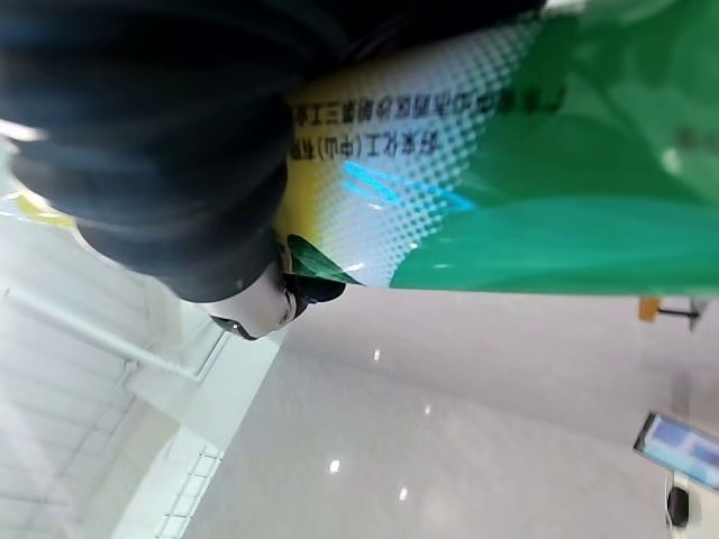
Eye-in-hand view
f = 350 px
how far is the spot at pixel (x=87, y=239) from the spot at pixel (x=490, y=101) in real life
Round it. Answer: 8 centimeters
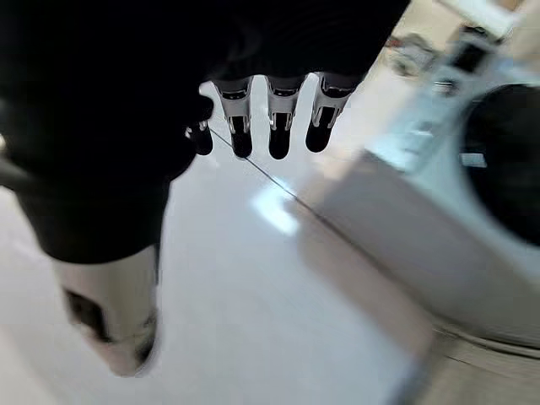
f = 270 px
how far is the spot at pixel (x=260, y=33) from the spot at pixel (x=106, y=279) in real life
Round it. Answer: 7 centimeters
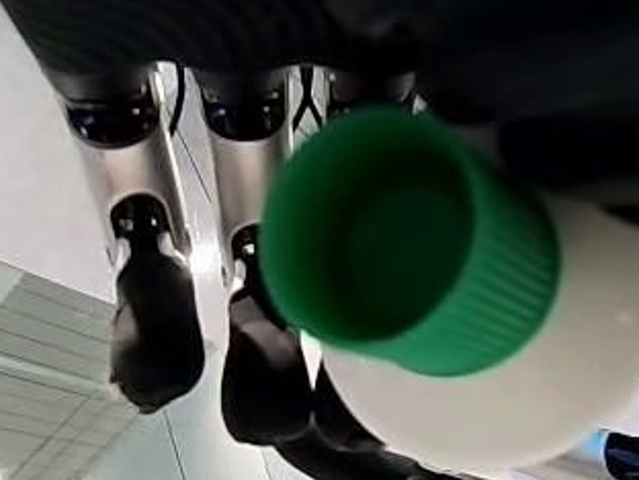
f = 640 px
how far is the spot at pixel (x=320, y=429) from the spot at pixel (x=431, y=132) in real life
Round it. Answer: 8 centimeters
